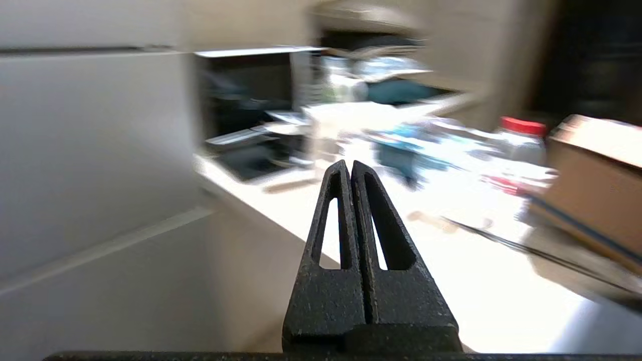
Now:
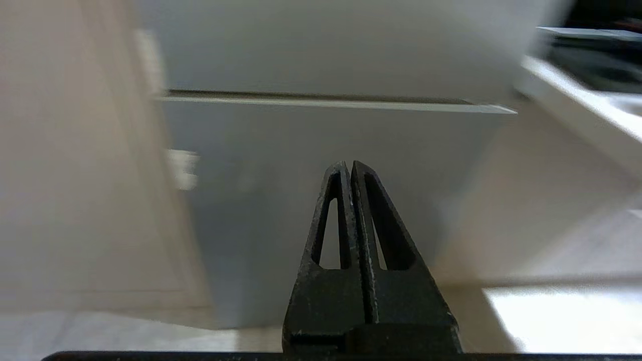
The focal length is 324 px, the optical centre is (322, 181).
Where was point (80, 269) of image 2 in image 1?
out of view
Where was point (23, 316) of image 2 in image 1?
out of view
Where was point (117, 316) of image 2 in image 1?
out of view
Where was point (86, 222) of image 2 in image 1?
out of view
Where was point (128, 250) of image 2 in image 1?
out of view
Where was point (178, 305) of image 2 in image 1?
out of view
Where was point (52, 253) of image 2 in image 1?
out of view
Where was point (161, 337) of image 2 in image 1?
out of view
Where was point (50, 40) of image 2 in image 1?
out of view
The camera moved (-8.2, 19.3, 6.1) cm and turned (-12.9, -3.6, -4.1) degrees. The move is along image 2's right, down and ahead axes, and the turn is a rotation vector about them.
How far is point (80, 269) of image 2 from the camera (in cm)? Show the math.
Same point in image 1: out of view, so can't triangulate
Estimated depth ≈ 85.4 cm
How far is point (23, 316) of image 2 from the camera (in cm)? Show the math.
Same point in image 1: out of view, so can't triangulate
Estimated depth ≈ 93.4 cm
